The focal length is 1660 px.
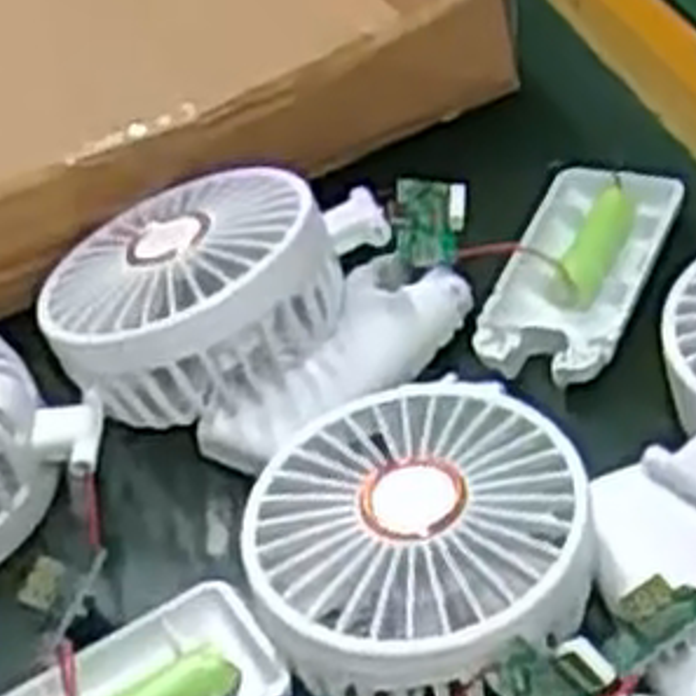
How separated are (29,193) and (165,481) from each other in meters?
0.099

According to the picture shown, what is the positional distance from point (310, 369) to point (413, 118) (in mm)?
127

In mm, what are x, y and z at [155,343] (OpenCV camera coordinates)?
(-53, -2, 479)

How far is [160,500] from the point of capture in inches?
20.53

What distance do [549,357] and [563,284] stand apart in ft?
0.118

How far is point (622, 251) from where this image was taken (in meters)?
0.535

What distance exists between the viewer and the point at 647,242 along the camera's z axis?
1.776 ft

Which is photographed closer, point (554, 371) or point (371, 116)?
point (554, 371)

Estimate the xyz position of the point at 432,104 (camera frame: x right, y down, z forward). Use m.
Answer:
(0.030, -0.088, 0.596)

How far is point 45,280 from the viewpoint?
538mm

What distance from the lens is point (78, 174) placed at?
537 mm

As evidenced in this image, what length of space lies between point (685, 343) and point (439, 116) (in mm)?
174

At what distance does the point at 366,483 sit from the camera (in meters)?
0.432

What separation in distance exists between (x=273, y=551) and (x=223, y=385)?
0.297 ft

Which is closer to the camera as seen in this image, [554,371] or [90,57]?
[554,371]

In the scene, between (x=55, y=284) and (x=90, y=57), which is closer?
(x=55, y=284)

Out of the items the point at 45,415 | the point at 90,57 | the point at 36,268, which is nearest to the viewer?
the point at 45,415

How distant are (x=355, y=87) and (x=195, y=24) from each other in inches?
11.27

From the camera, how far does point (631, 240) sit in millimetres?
538

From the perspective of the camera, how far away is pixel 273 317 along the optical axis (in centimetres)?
51.0

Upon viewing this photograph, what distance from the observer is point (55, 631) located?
1.520 feet

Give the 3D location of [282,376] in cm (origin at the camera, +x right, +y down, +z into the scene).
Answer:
(-1.9, 0.8, 50.9)

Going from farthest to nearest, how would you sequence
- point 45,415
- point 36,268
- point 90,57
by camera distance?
point 90,57 → point 36,268 → point 45,415
